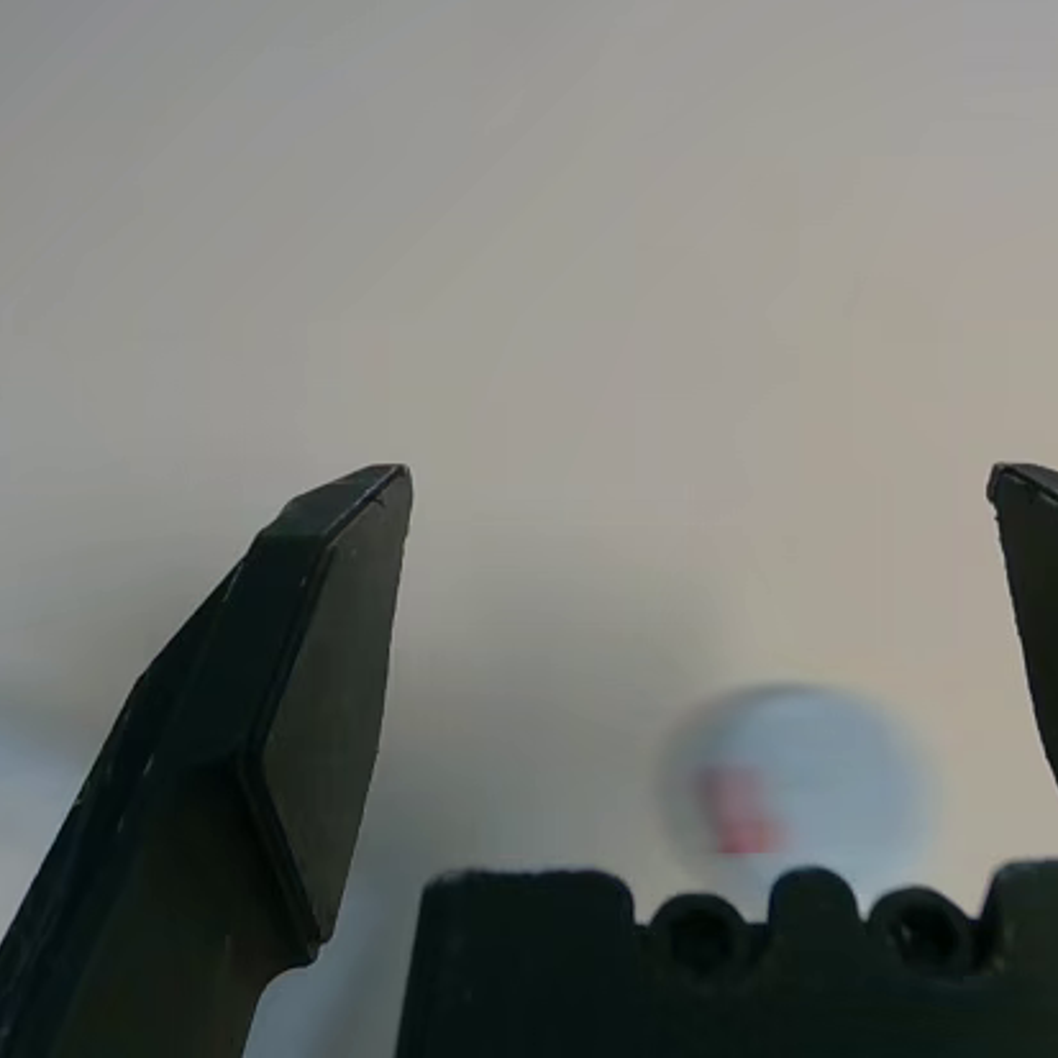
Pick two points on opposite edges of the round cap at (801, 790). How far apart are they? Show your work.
Physical span ≈ 5.5 cm
Edges: (665, 805), (925, 778)
Apparent span = √((925 − 665)² + (805 − 778)²) = 261 px
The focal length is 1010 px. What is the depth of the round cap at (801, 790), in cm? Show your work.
Depth = focal length × physical span ÷ apparent span = 1010 × 5.5 ÷ 261 = 21.3 cm
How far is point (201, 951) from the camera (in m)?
0.08
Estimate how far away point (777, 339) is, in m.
0.29
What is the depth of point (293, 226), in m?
0.34
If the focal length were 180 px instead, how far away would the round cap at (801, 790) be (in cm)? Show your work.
Depth = focal length × physical span ÷ apparent span = 180 × 5.5 ÷ 261 = 3.8 cm
